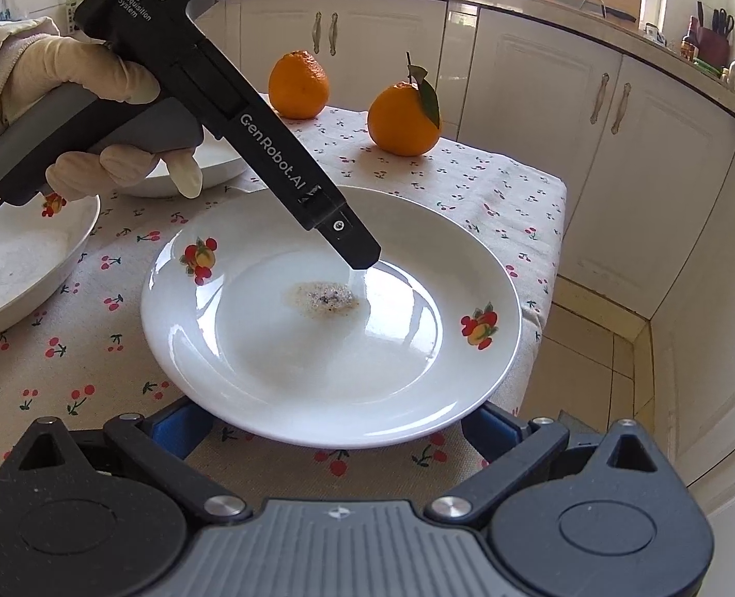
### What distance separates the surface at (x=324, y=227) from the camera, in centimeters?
Depth: 15.9 centimeters.

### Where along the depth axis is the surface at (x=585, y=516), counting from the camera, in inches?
About 1.9 inches.

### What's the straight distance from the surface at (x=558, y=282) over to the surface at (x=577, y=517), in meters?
Around 1.170 meters.

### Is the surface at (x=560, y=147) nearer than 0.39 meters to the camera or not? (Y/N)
N

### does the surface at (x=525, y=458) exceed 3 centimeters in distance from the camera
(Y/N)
Y

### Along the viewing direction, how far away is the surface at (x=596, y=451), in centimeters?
7.1 centimeters from the camera.

